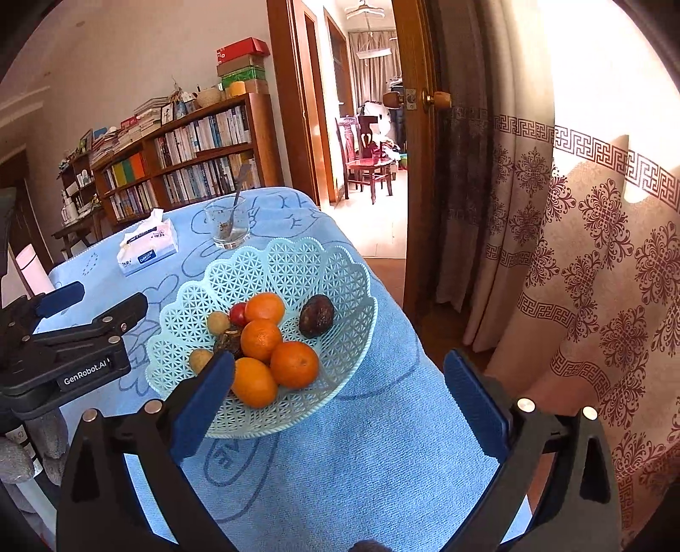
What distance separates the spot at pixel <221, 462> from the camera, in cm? 15.0cm
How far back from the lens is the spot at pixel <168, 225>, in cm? 42.9cm
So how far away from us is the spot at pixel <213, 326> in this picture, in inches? 9.6in
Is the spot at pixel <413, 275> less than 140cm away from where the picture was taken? Yes
